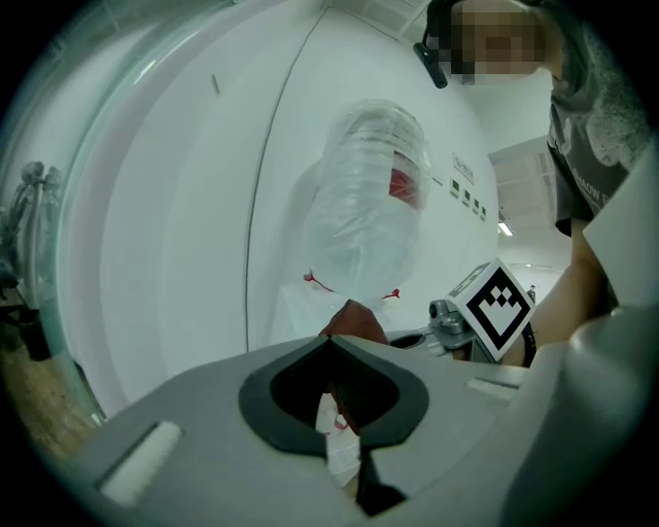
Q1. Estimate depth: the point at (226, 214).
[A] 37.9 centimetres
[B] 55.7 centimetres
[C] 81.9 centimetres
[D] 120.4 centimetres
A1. A

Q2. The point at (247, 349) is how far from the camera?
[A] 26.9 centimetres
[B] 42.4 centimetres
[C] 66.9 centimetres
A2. B

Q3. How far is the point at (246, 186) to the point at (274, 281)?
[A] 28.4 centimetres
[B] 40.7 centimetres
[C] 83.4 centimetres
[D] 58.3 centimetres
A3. A

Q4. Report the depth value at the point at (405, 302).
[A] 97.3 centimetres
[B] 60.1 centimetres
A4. B

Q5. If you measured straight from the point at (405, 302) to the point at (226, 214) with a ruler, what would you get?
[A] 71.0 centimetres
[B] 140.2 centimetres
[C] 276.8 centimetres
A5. A

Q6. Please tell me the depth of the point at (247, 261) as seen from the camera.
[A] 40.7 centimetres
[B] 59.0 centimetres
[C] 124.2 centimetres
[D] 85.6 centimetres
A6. A

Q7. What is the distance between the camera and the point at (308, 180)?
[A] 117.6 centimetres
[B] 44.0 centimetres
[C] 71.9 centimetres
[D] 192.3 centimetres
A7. B

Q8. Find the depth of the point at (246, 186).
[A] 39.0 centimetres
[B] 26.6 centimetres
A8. A

